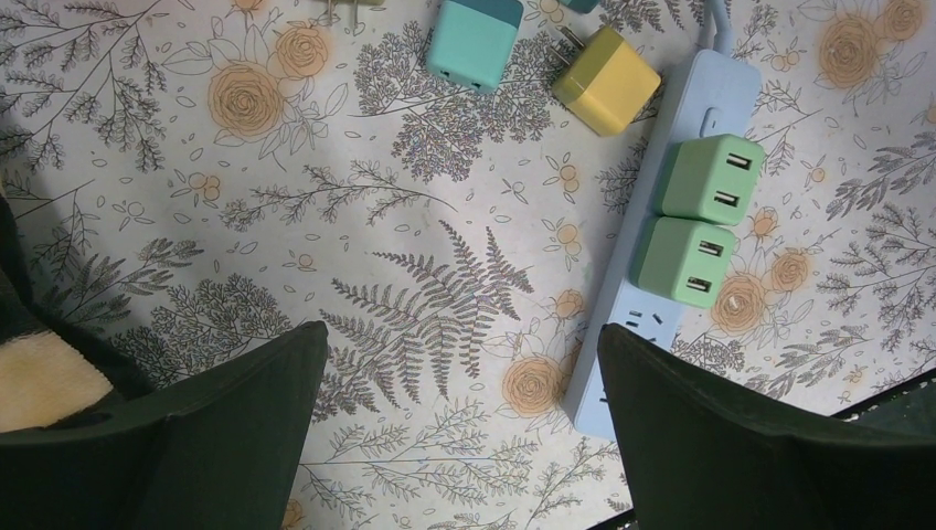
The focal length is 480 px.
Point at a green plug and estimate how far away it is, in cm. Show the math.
Position in the image: (683, 251)
Edge pixels: (669, 298), (695, 221)
Size in pixels = √((695 - 669)² + (298 - 221)²) = 81 px
Actual size ≈ 3.9 cm
Distance from the camera = focal length × actual size / size in pixels = 480 × 3.9 / 81 = 23.1 cm
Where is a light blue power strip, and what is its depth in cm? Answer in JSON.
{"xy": [713, 83], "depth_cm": 26.0}
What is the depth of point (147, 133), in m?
0.254
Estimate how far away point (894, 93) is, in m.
0.305
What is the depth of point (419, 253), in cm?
28.2
